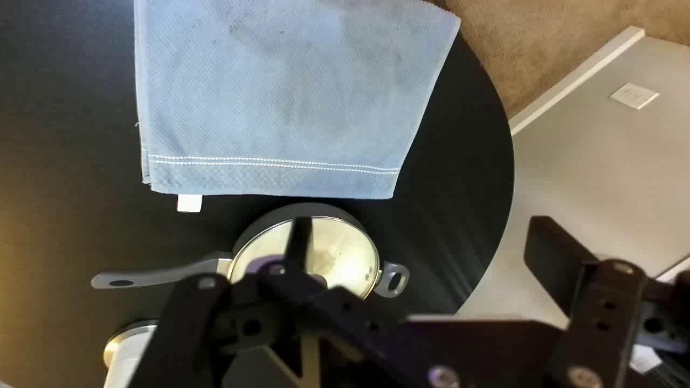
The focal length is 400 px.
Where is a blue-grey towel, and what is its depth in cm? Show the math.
Location: (286, 82)
Edge pixels: (137, 99), (428, 99)
Span in pixels = 428 - 137 = 291 px
Real span ≈ 44.2 cm
Distance from the camera = focal length · real span / span in pixels = 400 · 44.2 / 291 = 60.8 cm
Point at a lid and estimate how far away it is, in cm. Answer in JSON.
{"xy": [341, 255], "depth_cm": 74.3}
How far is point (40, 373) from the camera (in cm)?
76.1
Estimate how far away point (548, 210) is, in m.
1.46
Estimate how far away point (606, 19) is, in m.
1.63
